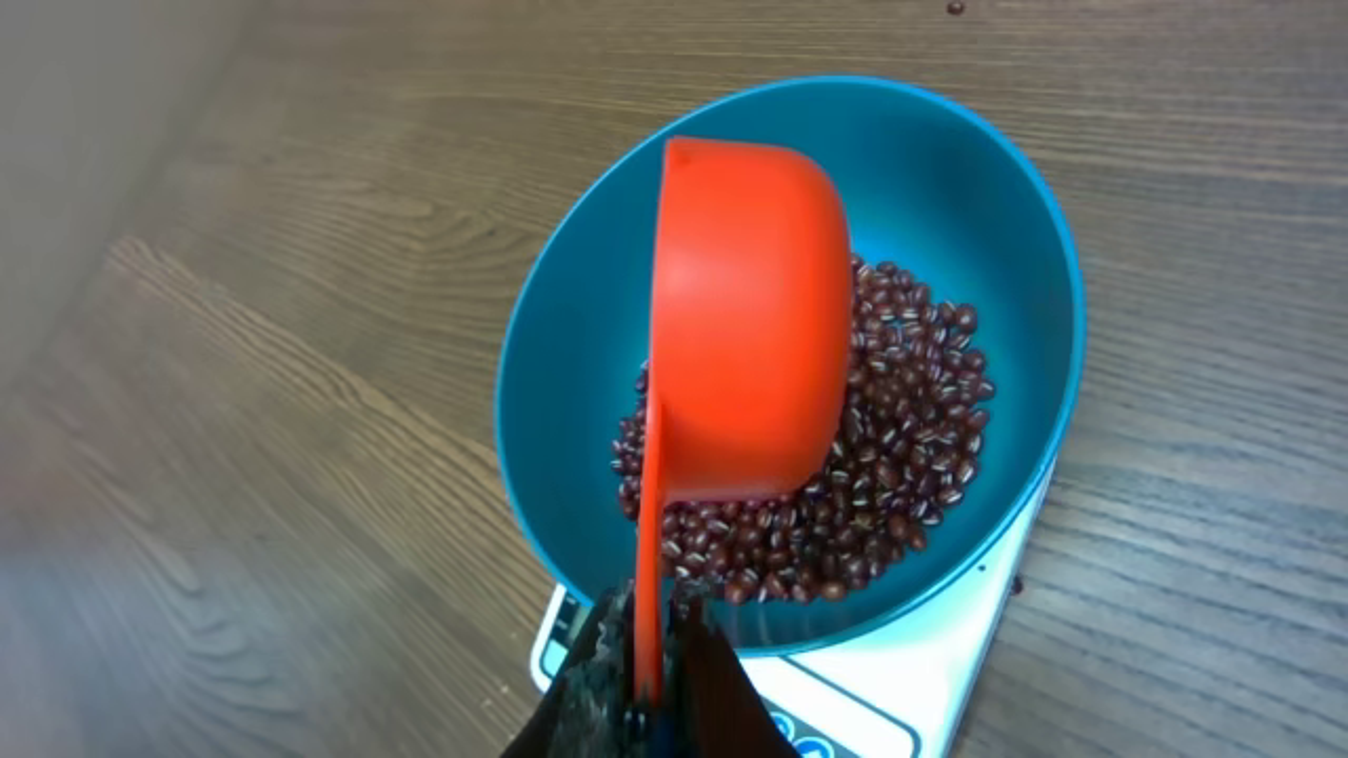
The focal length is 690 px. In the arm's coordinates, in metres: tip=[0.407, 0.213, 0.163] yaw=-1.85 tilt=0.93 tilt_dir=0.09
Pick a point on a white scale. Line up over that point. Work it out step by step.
White scale: at (868, 695)
Spot straight below the gripper: (807, 647)
Gap right in the image ≈ -0.002 m
Gap up in the image ≈ -0.011 m
Image right, in the arm's axes = (cos(yaw), sin(yaw)) = (cos(-1.85), sin(-1.85)) = (-0.276, -0.961)
Image up, in the arm's axes = (-sin(yaw), cos(yaw)) = (0.961, -0.276)
Move = gap right · image right + gap up · image up = -0.002 · (-0.276, -0.961) + (-0.011) · (0.961, -0.276) = (-0.010, 0.005) m
Goal = tip + move = (0.407, 0.213) + (-0.010, 0.005) = (0.397, 0.218) m
Distance to move = √((-0.010)² + 0.005²) = 0.011 m
Lined up before moving (within 0.02 m)? 0.011 < 0.02, so yes
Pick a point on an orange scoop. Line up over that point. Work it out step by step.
Orange scoop: at (750, 297)
Spot straight below the gripper: (807, 647)
Gap right in the image ≈ 0.018 m (as if seen from straight overhead; perspective puts the point's pixel left of the landing spot)
Gap up in the image ≈ 0.042 m
Image right, in the arm's axes = (cos(yaw), sin(yaw)) = (cos(-1.85), sin(-1.85)) = (-0.276, -0.961)
Image up, in the arm's axes = (-sin(yaw), cos(yaw)) = (0.961, -0.276)
Move = gap right · image right + gap up · image up = 0.018 · (-0.276, -0.961) + 0.042 · (0.961, -0.276) = (0.035, -0.029) m
Goal = tip + move = (0.407, 0.213) + (0.035, -0.029) = (0.442, 0.184) m
Distance to move = √(0.035² + (-0.029)²) = 0.045 m
Lined up before moving (within 0.02 m)? 0.045 ≥ 0.02, so no
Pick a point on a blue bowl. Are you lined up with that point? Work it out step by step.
Blue bowl: at (948, 198)
Spot straight below the gripper: (807, 647)
Gap right in the image ≈ 0.047 m
Gap up in the image ≈ 0.127 m
Image right, in the arm's axes = (cos(yaw), sin(yaw)) = (cos(-1.85), sin(-1.85)) = (-0.276, -0.961)
Image up, in the arm's axes = (-sin(yaw), cos(yaw)) = (0.961, -0.276)
Move = gap right · image right + gap up · image up = 0.047 · (-0.276, -0.961) + 0.127 · (0.961, -0.276) = (0.109, -0.080) m
Goal = tip + move = (0.407, 0.213) + (0.109, -0.080) = (0.516, 0.133) m
Distance to move = √(0.109² + (-0.080)²) = 0.135 m
Lined up (within 0.02 m)? 0.135 ≥ 0.02, so no
